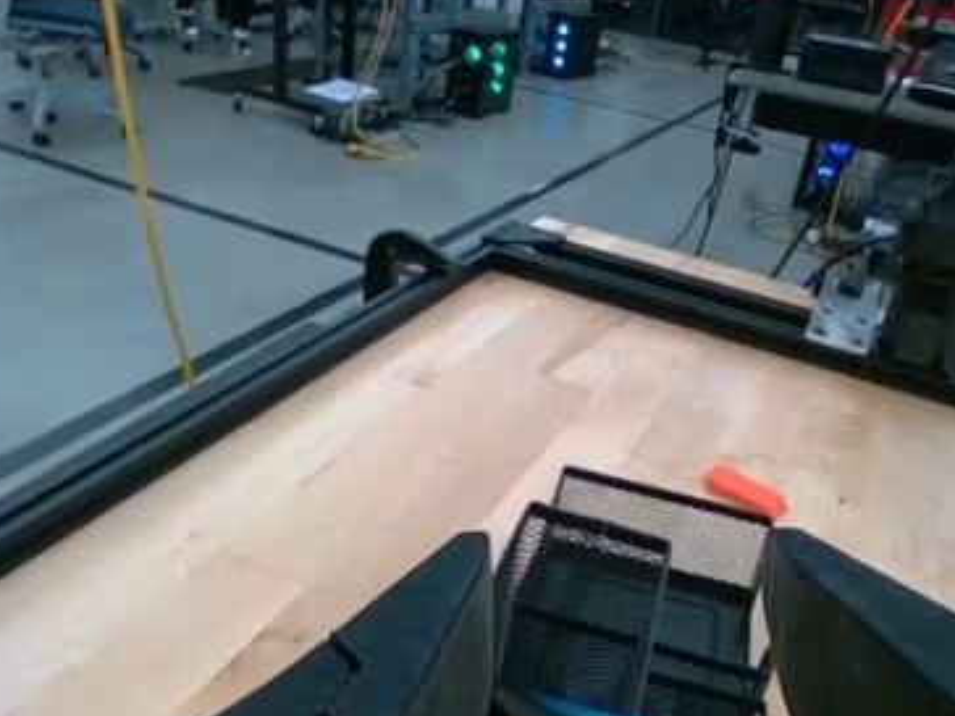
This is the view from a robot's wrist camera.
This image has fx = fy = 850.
Find the depth of the organizer @ 623,625.
Options: 52.0 cm | 31.1 cm
Answer:
31.1 cm
Vertically, in the tool's frame, how far is it from the tool tip's line to the organizer @ 623,625?
Options: up: 12.5 cm | down: 12.5 cm
Answer:
down: 12.5 cm
